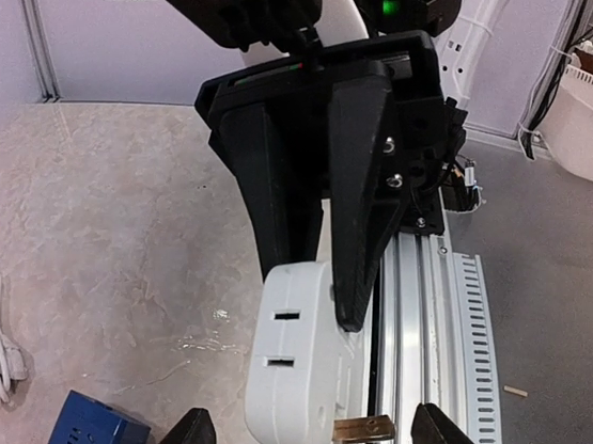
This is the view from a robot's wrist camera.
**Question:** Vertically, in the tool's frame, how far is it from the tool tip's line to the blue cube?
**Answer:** Roughly 5.7 inches down.

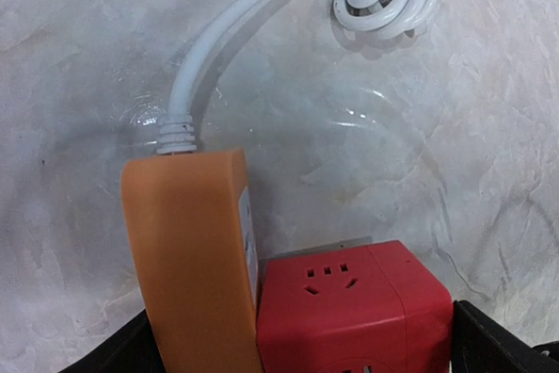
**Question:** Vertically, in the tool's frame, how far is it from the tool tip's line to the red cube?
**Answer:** Roughly 0.4 inches up.

